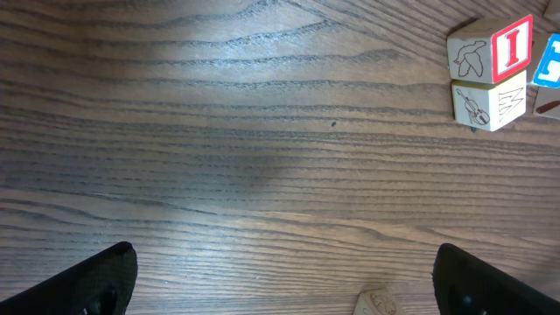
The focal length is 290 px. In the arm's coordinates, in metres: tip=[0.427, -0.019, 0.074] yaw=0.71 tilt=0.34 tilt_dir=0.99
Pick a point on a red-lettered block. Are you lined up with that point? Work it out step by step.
Red-lettered block: at (488, 46)
Going straight down, the gripper lands at: (235, 167)
Offset right in the image ≈ 0.142 m
Offset up in the image ≈ 0.070 m
Image right, in the arm's axes = (cos(yaw), sin(yaw)) = (cos(0.71), sin(0.71)) = (0.758, 0.652)
Image up, in the arm's axes = (-sin(yaw), cos(yaw)) = (-0.652, 0.758)
Move = offset right * image right + offset up * image up = 0.142 * (0.758, 0.652) + 0.070 * (-0.652, 0.758) = (0.062, 0.146) m
Goal = tip + move = (0.427, -0.019) + (0.062, 0.146) = (0.489, 0.127) m
Distance to move = sqrt(0.062^2 + 0.146^2) = 0.159 m
Lined up (within 0.02 m)? 0.159 >= 0.02, so no
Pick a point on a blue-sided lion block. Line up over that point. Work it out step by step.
Blue-sided lion block: at (543, 69)
Going straight down, the gripper lands at: (235, 167)
Offset right in the image ≈ 0.193 m
Offset up in the image ≈ 0.056 m
Image right, in the arm's axes = (cos(yaw), sin(yaw)) = (cos(0.71), sin(0.71)) = (0.758, 0.652)
Image up, in the arm's axes = (-sin(yaw), cos(yaw)) = (-0.652, 0.758)
Move = offset right * image right + offset up * image up = 0.193 * (0.758, 0.652) + 0.056 * (-0.652, 0.758) = (0.110, 0.168) m
Goal = tip + move = (0.427, -0.019) + (0.110, 0.168) = (0.537, 0.149) m
Distance to move = sqrt(0.110^2 + 0.168^2) = 0.201 m
Lined up before moving (within 0.02 m)? 0.201 >= 0.02, so no
